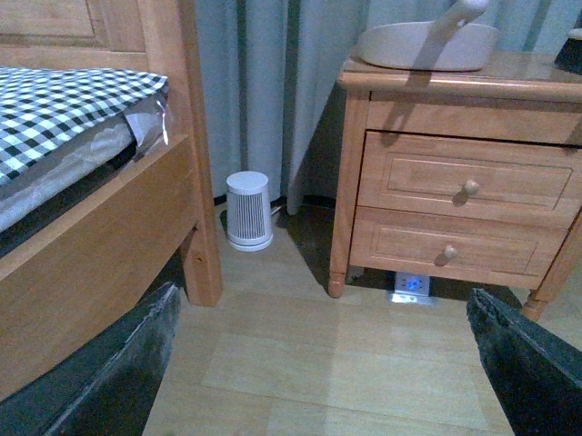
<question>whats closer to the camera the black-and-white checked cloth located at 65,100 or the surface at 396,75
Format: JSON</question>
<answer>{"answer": "black-and-white checked cloth located at 65,100"}</answer>
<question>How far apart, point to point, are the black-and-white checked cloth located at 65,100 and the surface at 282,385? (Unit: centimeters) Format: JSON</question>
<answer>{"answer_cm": 55.1}</answer>
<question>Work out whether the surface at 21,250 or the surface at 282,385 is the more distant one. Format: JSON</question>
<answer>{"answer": "surface at 282,385"}</answer>
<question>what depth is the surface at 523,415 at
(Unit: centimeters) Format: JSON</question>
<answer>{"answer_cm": 7.6}</answer>
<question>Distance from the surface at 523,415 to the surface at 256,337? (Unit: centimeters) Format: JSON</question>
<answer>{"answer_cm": 69.9}</answer>
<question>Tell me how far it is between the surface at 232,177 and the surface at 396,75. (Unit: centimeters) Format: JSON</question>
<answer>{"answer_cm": 50.4}</answer>
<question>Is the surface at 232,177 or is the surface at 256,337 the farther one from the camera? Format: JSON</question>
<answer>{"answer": "surface at 232,177"}</answer>
